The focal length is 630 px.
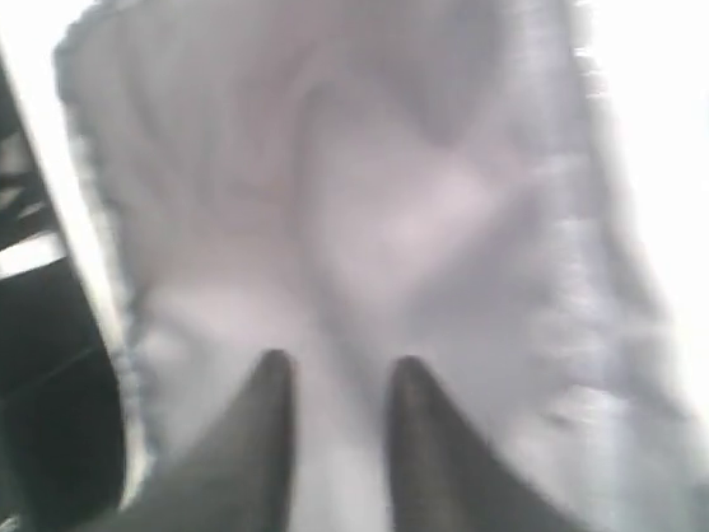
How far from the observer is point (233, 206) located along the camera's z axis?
0.33 metres

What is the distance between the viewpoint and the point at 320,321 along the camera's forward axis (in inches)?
11.68

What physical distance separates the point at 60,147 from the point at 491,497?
36.4cm

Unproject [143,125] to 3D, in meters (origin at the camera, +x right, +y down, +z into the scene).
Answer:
(-0.121, -0.080, 0.354)

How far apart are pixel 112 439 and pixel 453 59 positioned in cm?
27.4

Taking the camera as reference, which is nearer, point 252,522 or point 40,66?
point 252,522

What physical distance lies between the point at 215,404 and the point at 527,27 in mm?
239

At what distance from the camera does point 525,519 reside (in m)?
0.07

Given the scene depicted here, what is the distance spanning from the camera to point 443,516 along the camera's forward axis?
0.07 m

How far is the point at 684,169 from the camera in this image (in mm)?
227

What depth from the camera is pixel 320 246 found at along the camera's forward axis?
0.29 m

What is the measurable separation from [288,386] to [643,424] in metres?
0.15

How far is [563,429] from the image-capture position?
0.702 feet

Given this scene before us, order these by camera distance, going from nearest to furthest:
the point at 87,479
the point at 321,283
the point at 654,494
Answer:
the point at 654,494
the point at 321,283
the point at 87,479

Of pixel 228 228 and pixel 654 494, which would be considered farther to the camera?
pixel 228 228

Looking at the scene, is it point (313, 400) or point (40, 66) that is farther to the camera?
point (40, 66)

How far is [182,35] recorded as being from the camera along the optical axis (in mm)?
342

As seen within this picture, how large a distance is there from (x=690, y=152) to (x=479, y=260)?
0.280 feet

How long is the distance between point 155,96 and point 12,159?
10.5cm

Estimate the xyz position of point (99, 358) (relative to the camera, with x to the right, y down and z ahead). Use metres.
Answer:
(-0.145, 0.052, 0.361)

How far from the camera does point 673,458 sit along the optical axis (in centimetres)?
19.7

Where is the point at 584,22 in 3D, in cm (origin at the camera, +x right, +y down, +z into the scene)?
(7.7, -8.2, 21.0)

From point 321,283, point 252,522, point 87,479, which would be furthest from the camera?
point 87,479
